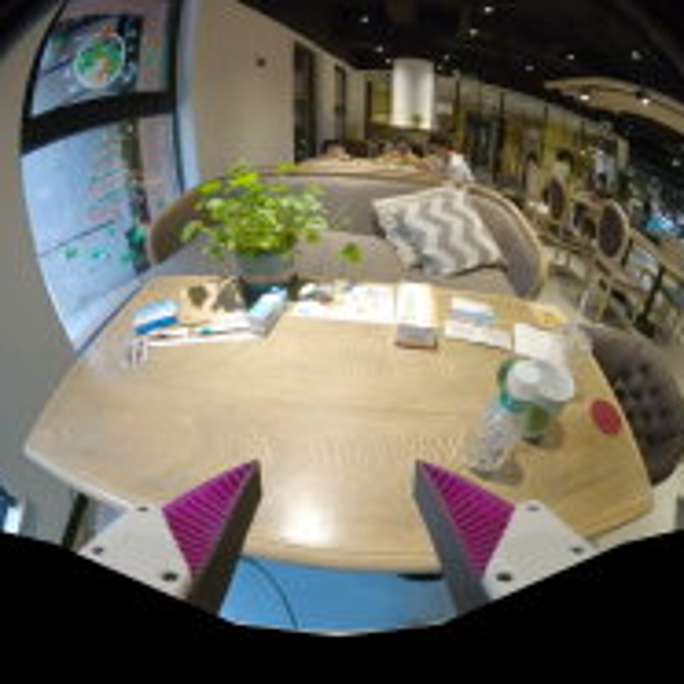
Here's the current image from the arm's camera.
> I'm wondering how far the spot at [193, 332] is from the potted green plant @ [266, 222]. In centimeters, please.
Between the potted green plant @ [266, 222] and the spot at [193, 332], the distance is 26.8 centimeters.
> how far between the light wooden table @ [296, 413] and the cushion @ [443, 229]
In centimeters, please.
Measured in 3D, the distance from the light wooden table @ [296, 413] to the cushion @ [443, 229] is 112.1 centimeters.
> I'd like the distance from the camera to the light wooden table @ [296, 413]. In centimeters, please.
The depth of the light wooden table @ [296, 413] is 46.8 centimeters.
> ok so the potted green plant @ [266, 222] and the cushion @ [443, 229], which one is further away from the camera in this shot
Seen from the camera, of the potted green plant @ [266, 222] and the cushion @ [443, 229] the further one is the cushion.
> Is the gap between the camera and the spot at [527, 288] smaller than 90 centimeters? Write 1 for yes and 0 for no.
0
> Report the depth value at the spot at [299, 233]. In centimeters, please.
Seen from the camera, the spot at [299, 233] lies at a depth of 68.6 centimeters.
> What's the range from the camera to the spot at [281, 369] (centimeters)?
Along the camera's viewing axis, the spot at [281, 369] is 54.0 centimeters out.
